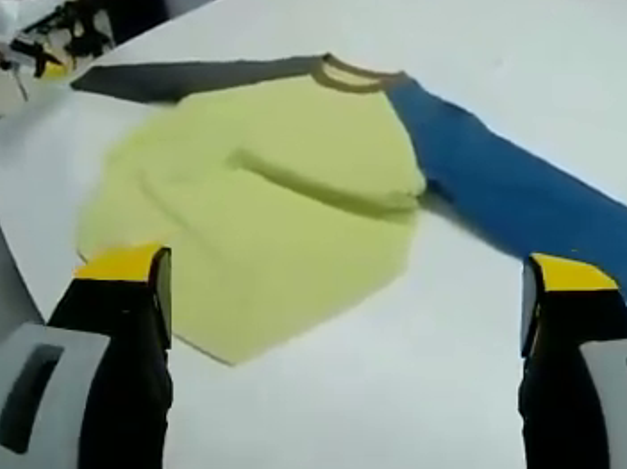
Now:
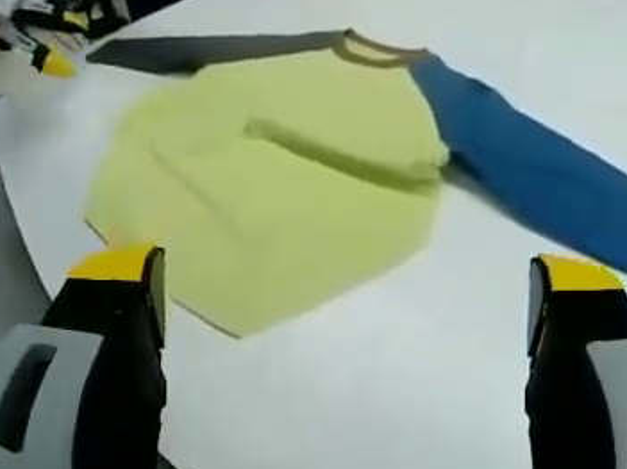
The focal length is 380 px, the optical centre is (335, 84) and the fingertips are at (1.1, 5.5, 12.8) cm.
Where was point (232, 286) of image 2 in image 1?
[223, 315]
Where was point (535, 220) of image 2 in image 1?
[510, 243]
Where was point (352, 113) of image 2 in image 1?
[331, 141]
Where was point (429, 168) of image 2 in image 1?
[406, 197]
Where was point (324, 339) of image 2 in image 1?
[313, 362]
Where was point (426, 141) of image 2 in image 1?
[403, 169]
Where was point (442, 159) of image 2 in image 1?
[418, 188]
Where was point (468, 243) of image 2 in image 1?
[446, 270]
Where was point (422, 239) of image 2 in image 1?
[399, 266]
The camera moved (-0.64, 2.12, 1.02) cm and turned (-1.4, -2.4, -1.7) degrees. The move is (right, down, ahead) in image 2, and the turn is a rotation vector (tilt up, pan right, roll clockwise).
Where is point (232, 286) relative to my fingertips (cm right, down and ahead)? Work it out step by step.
In image 1: (223, 315)
Lens distortion: too large to triangulate
Estimated depth ≈ 23.1 cm
Right of the camera ≈ -7.2 cm
Down from the camera ≈ 14.2 cm
Offset = (right, down, depth) - fingertips = (-7.2, 14.2, 23.1) - (1.1, 5.5, 12.8) = (-8.3, 8.7, 10.3) cm
Between the fingers? no
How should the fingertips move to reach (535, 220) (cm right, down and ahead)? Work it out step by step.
In image 1: (510, 243)
Lens distortion: too large to triangulate
Estimated depth ≈ 25.3 cm
Right of the camera ≈ 15.5 cm
Down from the camera ≈ 10.6 cm
Offset = (right, down, depth) - fingertips = (15.5, 10.6, 25.3) - (1.1, 5.5, 12.8) = (14.4, 5.1, 12.5) cm
Between the fingers? no
